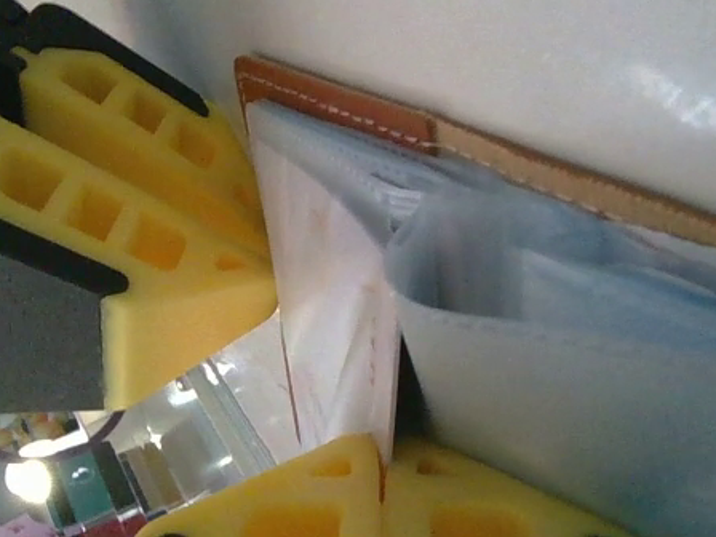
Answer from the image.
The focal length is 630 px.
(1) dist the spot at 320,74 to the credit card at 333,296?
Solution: 3.6 cm.
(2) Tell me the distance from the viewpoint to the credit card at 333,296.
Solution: 10.5 cm.
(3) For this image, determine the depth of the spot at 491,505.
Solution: 7.1 cm.
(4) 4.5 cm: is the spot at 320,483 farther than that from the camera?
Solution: Yes.
